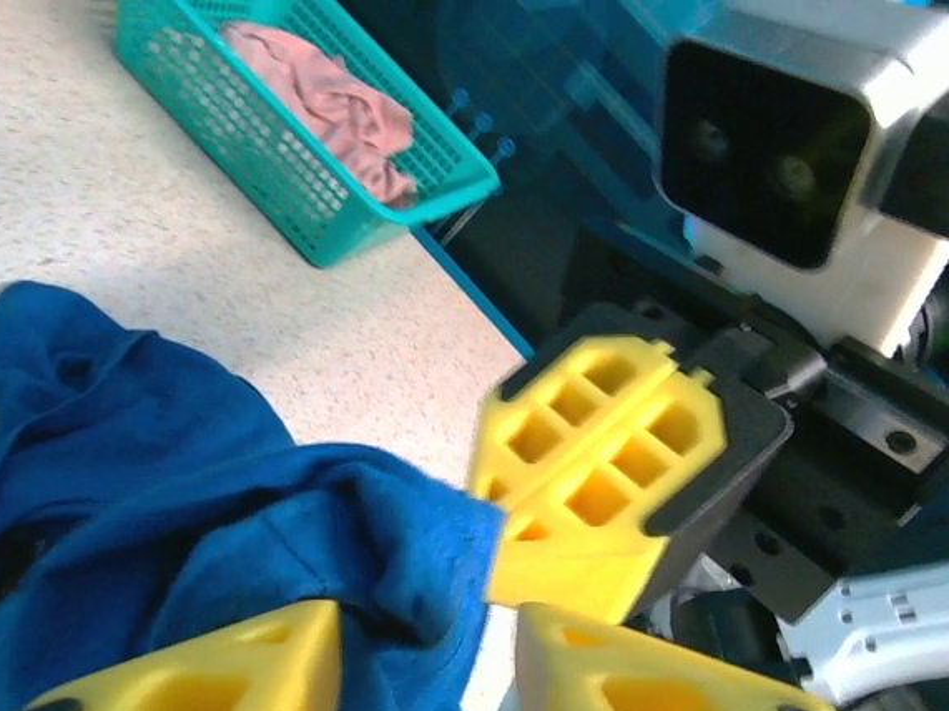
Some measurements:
In this image, the depth of the blue cloth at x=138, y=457 is roughly 12 inches.
To bring the tool in line with the blue cloth, nudge it left.
